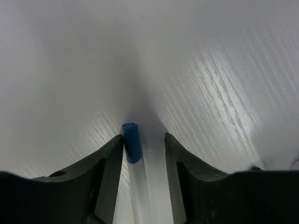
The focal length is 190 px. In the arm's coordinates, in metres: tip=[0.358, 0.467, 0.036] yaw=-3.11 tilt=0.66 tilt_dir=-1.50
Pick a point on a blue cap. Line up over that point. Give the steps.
Blue cap: at (132, 142)
Spot straight below the gripper: (144, 137)
Gap right in the picture ≈ -0.009 m
Gap up in the picture ≈ -0.002 m
Picture right, in the arm's axes = (cos(yaw), sin(yaw)) = (cos(-3.11), sin(-3.11)) = (-1.000, -0.032)
Picture up, in the arm's axes = (-sin(yaw), cos(yaw)) = (0.032, -1.000)
Move = gap right * picture right + gap up * picture up = -0.009 * (-1.000, -0.032) + (-0.002) * (0.032, -1.000) = (0.009, 0.002) m
Target = tip + move = (0.358, 0.467) + (0.009, 0.002) = (0.367, 0.469) m
Distance to move = sqrt(0.009^2 + 0.002^2) = 0.009 m
Already lined up (within 0.02 m)? 0.009 < 0.02, so yes
